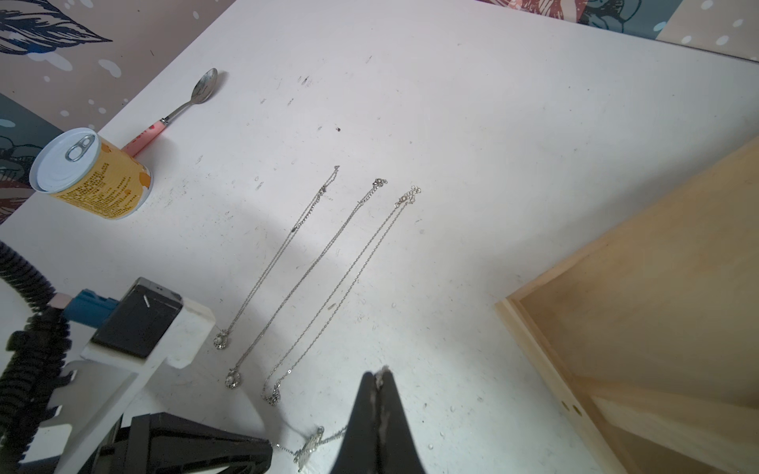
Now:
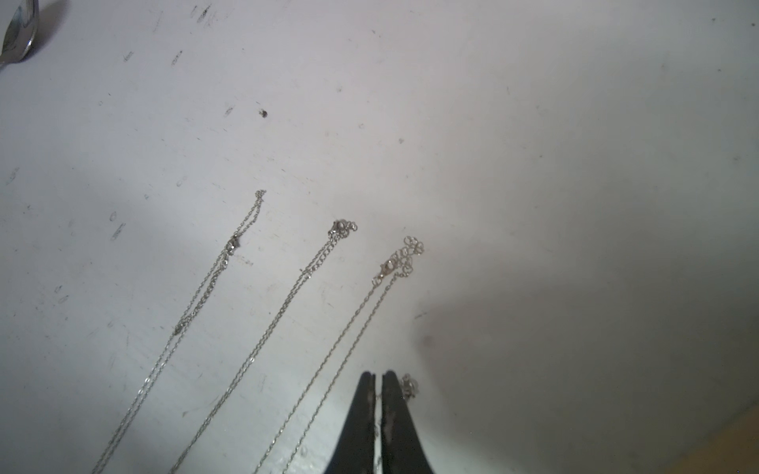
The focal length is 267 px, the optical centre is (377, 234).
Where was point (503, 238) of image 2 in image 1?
[461, 185]
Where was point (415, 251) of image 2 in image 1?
[416, 192]
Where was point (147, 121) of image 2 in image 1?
[274, 133]
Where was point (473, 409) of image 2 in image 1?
[443, 260]
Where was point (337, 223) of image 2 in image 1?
[377, 180]
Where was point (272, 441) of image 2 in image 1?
[343, 277]
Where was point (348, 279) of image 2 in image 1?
[382, 205]
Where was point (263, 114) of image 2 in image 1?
[338, 129]
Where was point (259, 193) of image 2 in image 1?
[336, 167]
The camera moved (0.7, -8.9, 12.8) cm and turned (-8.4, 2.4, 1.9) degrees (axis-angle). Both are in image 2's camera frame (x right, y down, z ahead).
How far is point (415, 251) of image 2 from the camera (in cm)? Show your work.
Same point in image 1: (416, 192)
Lens distortion: small
Without the rotation = (416, 192) rotated by (8.4, -2.4, -1.9) degrees = (404, 150)
Parallax in y = 150 - 251 = -101 px
Pixels from centre = 150 - 234 = -84 px
Depth = (focal length × move down - pixels from centre × move ahead) / parallax = (267 × (-8.9) - (-84) × 12.8) / (-101) = (-2376.3 - (-1075.2)) / (-101) = -1301.1 / (-101) = 12.9 cm
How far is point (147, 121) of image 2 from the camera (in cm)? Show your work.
Same point in image 1: (274, 133)
Lens distortion: small
Without the rotation = (274, 133) rotated by (8.4, -2.4, -1.9) degrees = (249, 87)
Parallax in x = 249 - 147 = 102 px
Pixels from centre = 249 - 377 = -128 px
Depth = (focal length × move right - pixels from centre × move ahead) / parallax = (267 × 0.7 - (-128) × 12.8) / 102 = (186.9 - (-1638.4)) / 102 = 1825.3 / 102 = 17.9 cm
